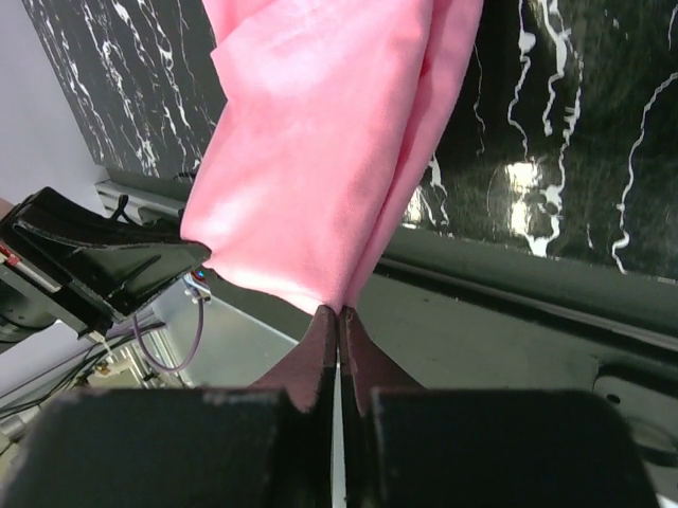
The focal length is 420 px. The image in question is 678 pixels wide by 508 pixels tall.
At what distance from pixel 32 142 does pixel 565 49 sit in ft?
2.560

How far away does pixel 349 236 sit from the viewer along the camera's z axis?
0.529ft

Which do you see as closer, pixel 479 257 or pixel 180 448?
pixel 180 448

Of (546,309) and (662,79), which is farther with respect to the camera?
(546,309)

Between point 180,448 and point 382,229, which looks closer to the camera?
point 180,448

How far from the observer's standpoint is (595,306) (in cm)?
21.6

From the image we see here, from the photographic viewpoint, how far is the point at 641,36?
14.9cm

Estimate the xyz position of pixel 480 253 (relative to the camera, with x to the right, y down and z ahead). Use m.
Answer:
(0.081, -0.003, 0.244)

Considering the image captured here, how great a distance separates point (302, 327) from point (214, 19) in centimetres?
28.1

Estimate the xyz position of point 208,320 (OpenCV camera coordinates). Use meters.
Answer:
(-0.208, 0.095, 0.638)

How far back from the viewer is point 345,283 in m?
0.154

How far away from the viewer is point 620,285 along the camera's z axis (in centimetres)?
19.7

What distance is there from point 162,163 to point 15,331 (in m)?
0.265

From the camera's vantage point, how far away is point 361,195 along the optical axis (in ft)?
0.540

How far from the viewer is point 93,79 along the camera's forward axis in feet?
1.742

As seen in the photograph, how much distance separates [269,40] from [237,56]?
0.029m

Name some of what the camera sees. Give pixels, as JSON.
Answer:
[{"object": "pink fabric", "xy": [319, 159]}]

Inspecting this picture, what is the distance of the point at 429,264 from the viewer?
0.918 ft
